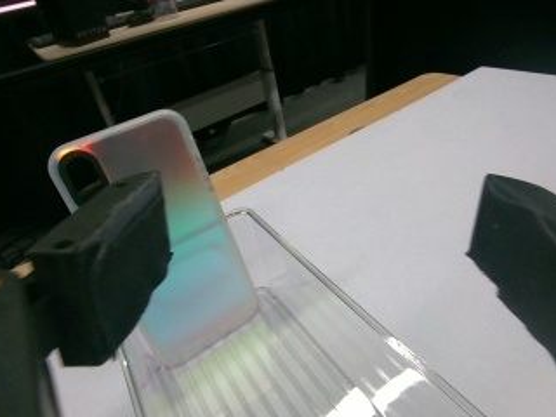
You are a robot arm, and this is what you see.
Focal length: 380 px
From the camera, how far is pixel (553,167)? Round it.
0.34 m
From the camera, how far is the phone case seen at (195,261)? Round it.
0.23 m
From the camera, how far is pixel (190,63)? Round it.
1.75 m
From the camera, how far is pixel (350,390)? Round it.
0.21 m
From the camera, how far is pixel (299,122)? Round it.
2.15 m
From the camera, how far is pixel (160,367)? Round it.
0.25 m
